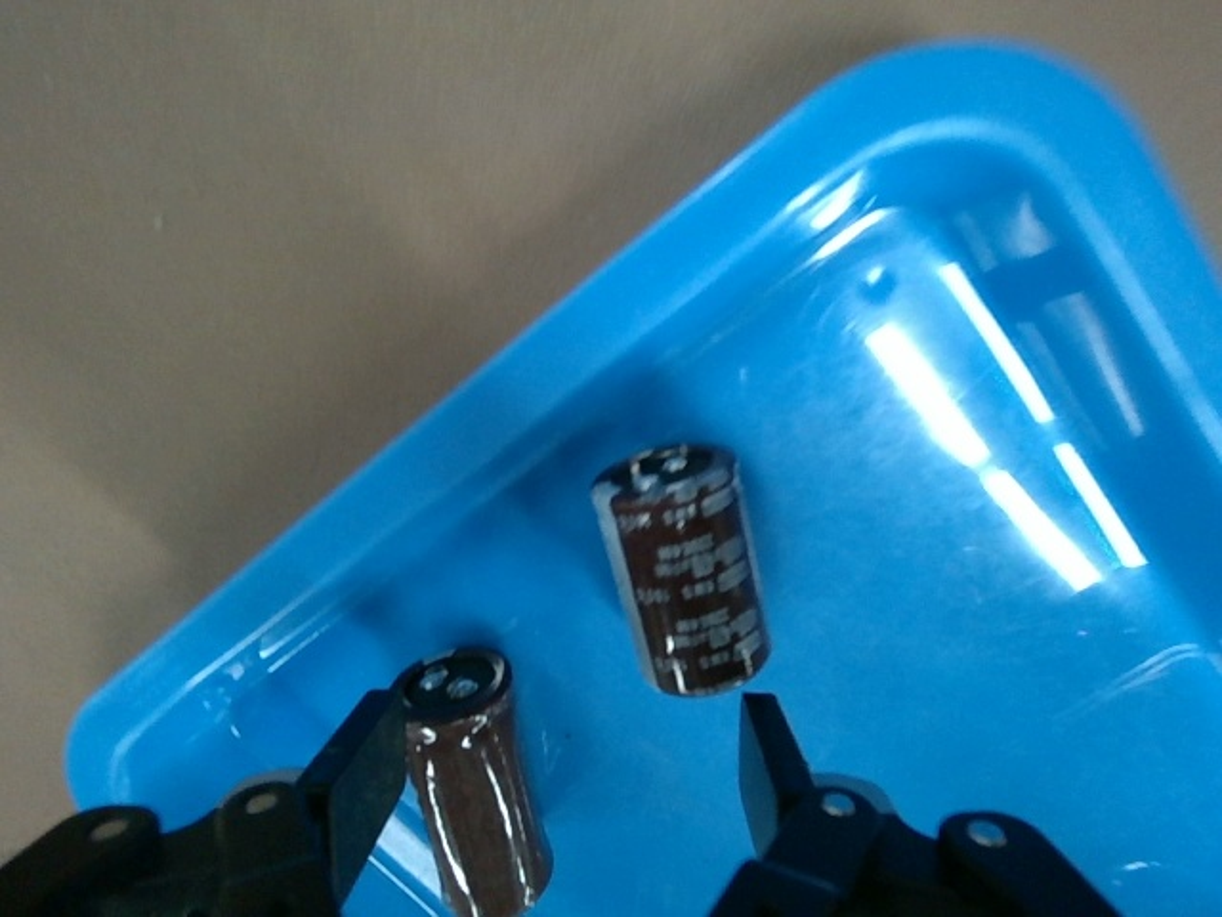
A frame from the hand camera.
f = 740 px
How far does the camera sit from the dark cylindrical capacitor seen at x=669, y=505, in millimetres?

About 139 millimetres.

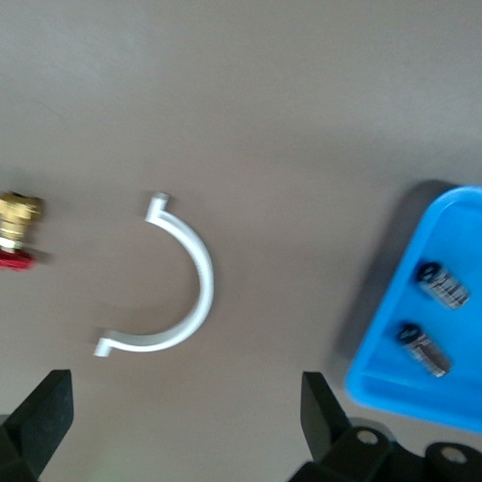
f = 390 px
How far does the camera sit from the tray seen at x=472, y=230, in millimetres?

About 398 millimetres.

